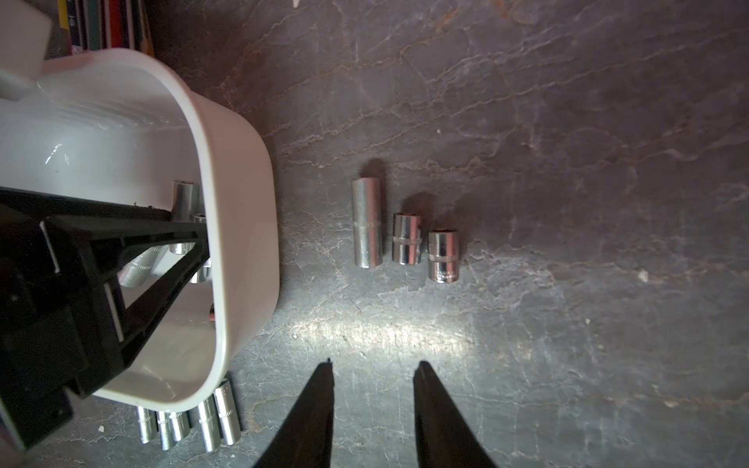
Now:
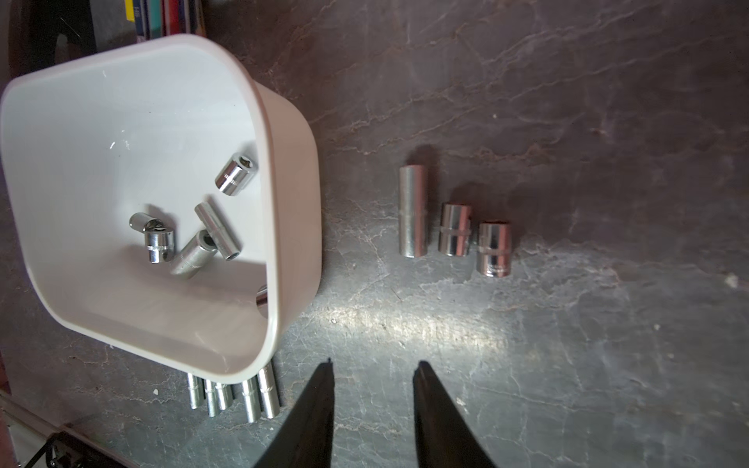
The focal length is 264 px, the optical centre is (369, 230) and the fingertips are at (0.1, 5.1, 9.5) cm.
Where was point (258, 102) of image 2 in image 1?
[198, 115]
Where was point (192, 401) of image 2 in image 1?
[143, 435]
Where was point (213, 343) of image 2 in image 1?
[159, 370]
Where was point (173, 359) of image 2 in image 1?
[120, 392]
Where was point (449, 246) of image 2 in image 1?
[402, 255]
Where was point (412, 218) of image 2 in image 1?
[366, 229]
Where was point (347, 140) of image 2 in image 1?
[302, 154]
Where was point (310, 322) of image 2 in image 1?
[270, 339]
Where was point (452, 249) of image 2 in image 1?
[405, 258]
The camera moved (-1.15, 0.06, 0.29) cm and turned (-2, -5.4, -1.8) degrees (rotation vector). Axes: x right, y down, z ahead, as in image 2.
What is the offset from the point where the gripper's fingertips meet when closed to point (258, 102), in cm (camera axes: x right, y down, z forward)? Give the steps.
Match in image 1: (198, 115)
Lens distortion: small
Without the rotation = (198, 115) rotated by (2, 5.4, 1.8) degrees = (233, 106)
Shift in x = 233 - 258 = -25 px
Pixels from centre = 233 - 369 = -136 px
Depth = (focal length · move right - pixels from centre · move ahead) / shift = (264 · (-1.15) - (-136) · 0.29) / (-25) = (-303.6 - (-39.44)) / (-25) = -264.16 / (-25) = 10.6 cm
Right of the camera ≈ -4.5 cm
Down from the camera ≈ -4.8 cm
Offset = (right, down, depth) - fingertips = (-4.5, -4.8, 10.6) - (0.1, 5.1, 9.5) = (-4.6, -9.9, 1.1) cm
Would closing now pinch that exact spot? no
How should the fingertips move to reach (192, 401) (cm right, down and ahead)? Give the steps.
Match in image 1: (143, 435)
Lens distortion: small
Without the rotation = (143, 435) rotated by (2, 5.4, 1.8) degrees = (182, 401)
Shift in x = 182 - 192 = -10 px
Pixels from centre = 182 - 369 = -187 px
Depth = (focal length · move right - pixels from centre · move ahead) / shift = (264 · (-1.15) - (-187) · 0.29) / (-10) = (-303.6 - (-54.23)) / (-10) = -249.37 / (-10) = 24.9 cm
Right of the camera ≈ -16.8 cm
Down from the camera ≈ 15.1 cm
Offset = (right, down, depth) - fingertips = (-16.8, 15.1, 24.9) - (0.1, 5.1, 9.5) = (-16.9, 10.0, 15.4) cm
Would closing now pinch that exact spot? no
